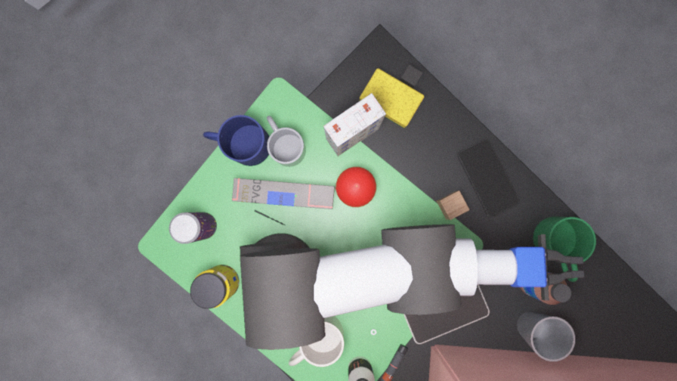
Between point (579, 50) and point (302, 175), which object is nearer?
point (302, 175)

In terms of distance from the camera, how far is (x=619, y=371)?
0.946 meters

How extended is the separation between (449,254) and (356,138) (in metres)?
0.307

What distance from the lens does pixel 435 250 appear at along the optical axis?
2.345ft

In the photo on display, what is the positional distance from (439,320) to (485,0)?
3.655 feet

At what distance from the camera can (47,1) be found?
5.562ft

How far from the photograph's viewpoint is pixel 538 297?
37.54 inches

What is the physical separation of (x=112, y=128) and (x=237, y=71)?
16.86 inches

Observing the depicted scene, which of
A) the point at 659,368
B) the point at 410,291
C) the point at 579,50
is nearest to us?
the point at 410,291

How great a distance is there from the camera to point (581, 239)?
3.340 ft

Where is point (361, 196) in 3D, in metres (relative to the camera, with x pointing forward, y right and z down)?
(0.981, 0.042, 0.010)

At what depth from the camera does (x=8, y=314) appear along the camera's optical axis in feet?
5.505

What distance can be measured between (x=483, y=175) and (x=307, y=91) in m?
0.807

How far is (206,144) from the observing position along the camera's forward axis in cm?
169.3

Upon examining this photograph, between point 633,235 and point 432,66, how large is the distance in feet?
2.672

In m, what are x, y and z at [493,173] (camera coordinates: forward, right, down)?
(1.041, 0.298, -0.033)

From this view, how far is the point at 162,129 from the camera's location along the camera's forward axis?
1695mm

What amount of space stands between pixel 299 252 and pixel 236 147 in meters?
0.424

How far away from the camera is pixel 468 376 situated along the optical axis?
0.850 m

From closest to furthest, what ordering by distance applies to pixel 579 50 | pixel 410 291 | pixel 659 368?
pixel 410 291, pixel 659 368, pixel 579 50

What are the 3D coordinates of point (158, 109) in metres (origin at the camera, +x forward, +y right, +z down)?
(1.697, -0.565, -0.254)

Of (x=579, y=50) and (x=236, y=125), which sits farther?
(x=579, y=50)

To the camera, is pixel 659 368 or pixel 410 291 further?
pixel 659 368
